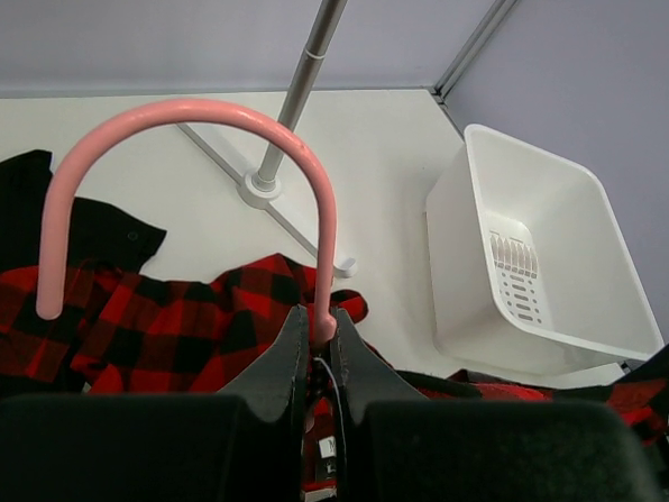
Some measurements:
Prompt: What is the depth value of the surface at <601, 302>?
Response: Roughly 26.2 inches.

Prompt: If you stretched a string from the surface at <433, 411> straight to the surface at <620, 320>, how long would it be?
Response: Roughly 28.2 inches.

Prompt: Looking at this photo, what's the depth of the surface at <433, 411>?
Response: Roughly 1.6 inches.

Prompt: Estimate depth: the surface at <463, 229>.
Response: Roughly 23.9 inches.

